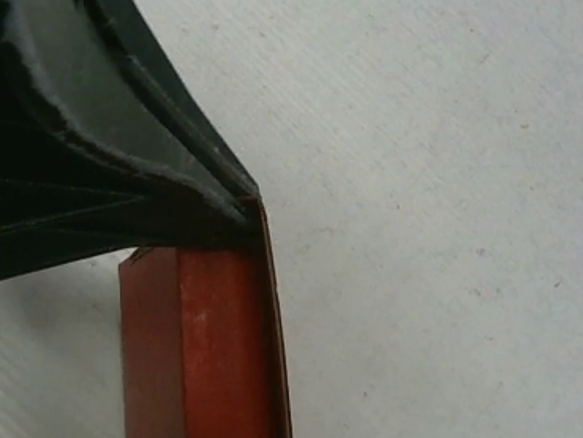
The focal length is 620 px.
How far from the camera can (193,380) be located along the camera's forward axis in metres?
0.13

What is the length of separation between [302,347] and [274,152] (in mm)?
75

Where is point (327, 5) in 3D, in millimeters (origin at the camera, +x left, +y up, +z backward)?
(-15, 89, -265)

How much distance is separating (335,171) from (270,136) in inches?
1.16

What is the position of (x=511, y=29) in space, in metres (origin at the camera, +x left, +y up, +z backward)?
(-0.097, 0.084, -0.292)

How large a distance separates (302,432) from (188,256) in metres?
0.12

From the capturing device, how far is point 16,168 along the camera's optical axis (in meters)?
0.10

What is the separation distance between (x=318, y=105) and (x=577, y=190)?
0.401ft

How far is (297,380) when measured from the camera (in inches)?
9.10

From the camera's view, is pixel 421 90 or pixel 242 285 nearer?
pixel 242 285

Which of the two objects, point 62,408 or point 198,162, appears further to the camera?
point 62,408

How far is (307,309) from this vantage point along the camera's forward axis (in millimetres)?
237

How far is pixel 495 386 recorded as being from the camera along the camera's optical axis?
25.6 cm

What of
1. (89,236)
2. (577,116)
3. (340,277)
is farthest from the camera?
(577,116)

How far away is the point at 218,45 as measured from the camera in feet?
0.81

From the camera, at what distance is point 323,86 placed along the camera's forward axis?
257 mm

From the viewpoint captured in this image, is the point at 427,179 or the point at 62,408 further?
the point at 427,179

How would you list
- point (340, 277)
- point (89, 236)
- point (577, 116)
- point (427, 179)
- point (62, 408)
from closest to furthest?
1. point (89, 236)
2. point (62, 408)
3. point (340, 277)
4. point (427, 179)
5. point (577, 116)

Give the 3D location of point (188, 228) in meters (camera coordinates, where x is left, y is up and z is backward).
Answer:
(0.022, -0.002, -0.132)

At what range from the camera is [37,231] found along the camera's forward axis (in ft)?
0.37

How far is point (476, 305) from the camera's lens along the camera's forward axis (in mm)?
260

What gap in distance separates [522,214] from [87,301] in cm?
18.2

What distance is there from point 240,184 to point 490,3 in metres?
0.20
